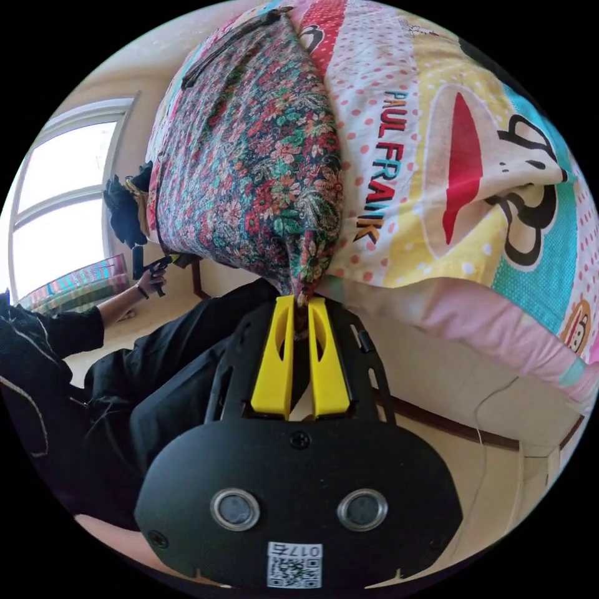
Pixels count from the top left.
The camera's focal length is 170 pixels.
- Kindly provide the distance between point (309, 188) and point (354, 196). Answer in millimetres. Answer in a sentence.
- That's roughly 41 mm.
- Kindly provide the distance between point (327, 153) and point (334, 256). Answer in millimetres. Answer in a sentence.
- That's roughly 98 mm.
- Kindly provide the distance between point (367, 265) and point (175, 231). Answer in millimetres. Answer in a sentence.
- That's roughly 455 mm.
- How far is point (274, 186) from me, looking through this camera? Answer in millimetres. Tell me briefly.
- Roughly 159 mm.
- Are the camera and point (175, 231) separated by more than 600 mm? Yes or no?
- No
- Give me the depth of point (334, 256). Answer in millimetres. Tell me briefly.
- Estimated at 152 mm.
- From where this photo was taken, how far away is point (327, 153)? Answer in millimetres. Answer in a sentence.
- Its depth is about 120 mm.
